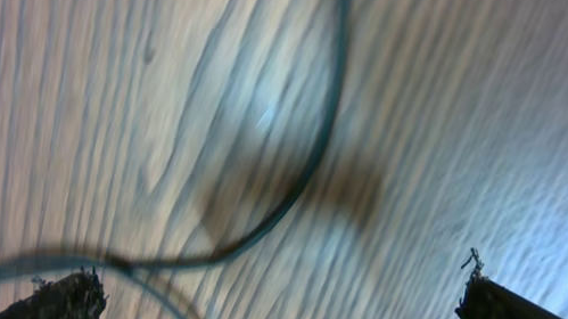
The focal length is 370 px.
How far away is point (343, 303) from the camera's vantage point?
0.146 m

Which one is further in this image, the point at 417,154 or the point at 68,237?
the point at 68,237

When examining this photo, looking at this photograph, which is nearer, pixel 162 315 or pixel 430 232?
pixel 430 232

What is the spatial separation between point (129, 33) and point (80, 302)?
9.7cm

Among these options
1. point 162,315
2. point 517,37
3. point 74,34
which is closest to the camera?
point 517,37

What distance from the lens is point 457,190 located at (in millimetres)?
129

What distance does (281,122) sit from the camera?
0.135m

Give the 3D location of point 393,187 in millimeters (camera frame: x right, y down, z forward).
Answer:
(39, 10, 133)

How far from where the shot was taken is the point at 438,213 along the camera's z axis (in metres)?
0.132

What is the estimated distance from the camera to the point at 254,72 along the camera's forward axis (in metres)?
0.133

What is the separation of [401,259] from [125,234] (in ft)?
0.372

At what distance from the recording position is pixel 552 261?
12.9 cm

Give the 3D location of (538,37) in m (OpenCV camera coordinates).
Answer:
(0.080, -0.039, 0.115)

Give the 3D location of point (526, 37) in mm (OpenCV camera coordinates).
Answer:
(77, -39, 115)

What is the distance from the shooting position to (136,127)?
146 millimetres

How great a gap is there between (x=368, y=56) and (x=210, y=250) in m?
0.097

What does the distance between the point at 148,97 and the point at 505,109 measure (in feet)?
0.419

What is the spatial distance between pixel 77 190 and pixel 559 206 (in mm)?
185

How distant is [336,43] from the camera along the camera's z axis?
4.96 inches

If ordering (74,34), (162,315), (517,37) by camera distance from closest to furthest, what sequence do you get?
(517,37), (74,34), (162,315)

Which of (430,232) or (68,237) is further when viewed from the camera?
(68,237)

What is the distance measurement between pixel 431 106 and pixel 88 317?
0.118 m

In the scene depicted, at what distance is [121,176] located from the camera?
15.2 cm
